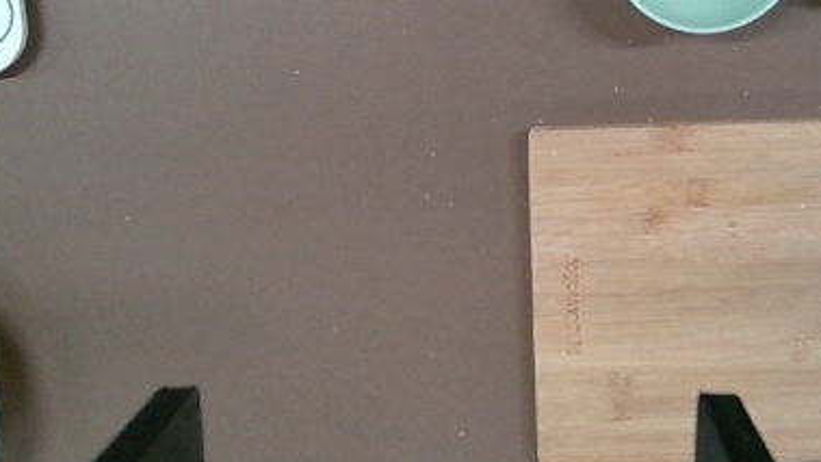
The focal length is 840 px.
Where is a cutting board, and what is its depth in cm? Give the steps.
Pixel: (707, 257)
Edge pixels: (777, 123), (786, 461)
Size in pixels = sqrt((786 - 777)^2 + (461 - 123)^2) = 338 px
Actual size: about 23.7 cm
Distance = focal length * actual size / size in pixels = 840 * 23.7 / 338 = 58.9 cm
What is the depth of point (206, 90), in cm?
56.6
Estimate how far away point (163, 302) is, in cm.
58.7
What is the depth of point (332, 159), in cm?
57.0
